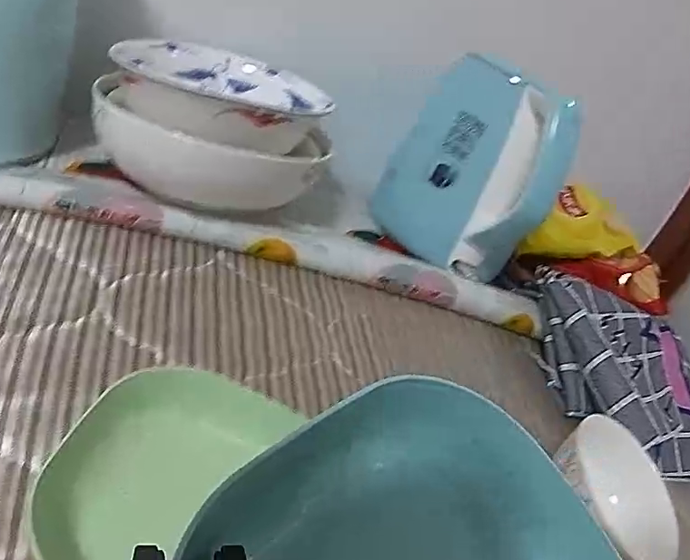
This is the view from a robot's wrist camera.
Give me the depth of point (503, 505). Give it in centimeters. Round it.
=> That's 16 cm.
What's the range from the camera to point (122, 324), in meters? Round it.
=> The depth is 0.30 m.
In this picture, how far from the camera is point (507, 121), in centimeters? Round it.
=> 46 cm from the camera.
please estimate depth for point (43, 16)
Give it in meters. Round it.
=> 0.33 m.
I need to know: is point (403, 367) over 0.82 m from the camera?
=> no
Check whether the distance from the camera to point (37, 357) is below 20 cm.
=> no
